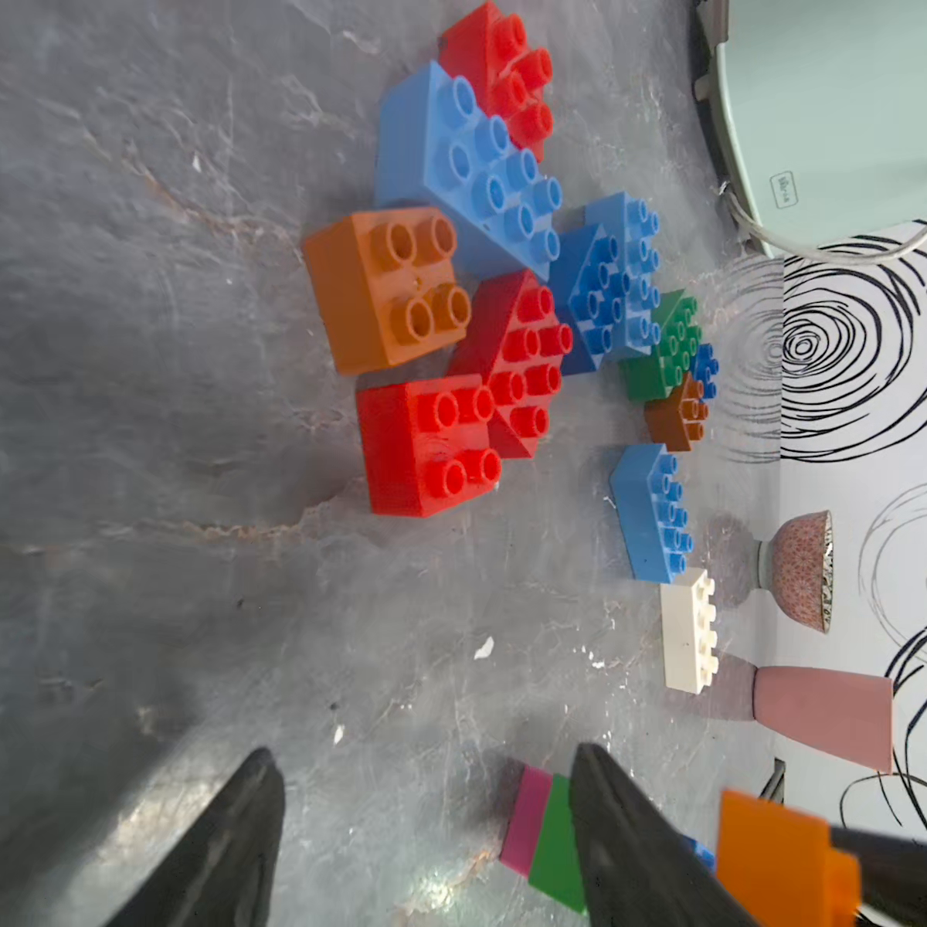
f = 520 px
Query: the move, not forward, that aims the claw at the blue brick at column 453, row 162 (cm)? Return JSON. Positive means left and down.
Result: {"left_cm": -0.8, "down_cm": -9.4}
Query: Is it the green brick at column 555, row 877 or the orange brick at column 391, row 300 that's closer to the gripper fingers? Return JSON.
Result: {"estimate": "orange brick"}
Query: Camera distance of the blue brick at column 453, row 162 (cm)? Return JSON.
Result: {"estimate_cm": 13.1}
